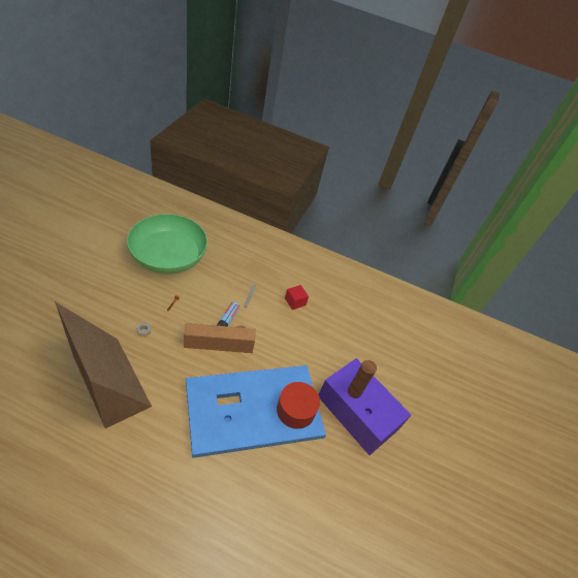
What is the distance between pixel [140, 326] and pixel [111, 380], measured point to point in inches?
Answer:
5.1
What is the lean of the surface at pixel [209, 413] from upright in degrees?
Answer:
90
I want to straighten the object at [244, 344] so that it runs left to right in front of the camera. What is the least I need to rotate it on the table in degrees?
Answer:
1
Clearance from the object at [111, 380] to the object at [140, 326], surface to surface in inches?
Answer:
1.0
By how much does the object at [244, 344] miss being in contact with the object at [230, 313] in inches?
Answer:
0.3
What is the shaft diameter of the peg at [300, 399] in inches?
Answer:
1.9
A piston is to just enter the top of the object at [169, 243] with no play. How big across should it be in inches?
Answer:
4.5
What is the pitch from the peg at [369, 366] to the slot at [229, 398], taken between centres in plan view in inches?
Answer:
5.9
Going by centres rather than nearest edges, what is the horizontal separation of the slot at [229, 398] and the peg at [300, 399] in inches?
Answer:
3.3
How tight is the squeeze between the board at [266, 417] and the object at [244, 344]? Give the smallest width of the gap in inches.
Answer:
1.3
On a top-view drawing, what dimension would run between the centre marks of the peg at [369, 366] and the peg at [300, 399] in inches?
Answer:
2.7
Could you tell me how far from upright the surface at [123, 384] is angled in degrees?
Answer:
27
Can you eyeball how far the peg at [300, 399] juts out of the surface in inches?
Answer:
1.1
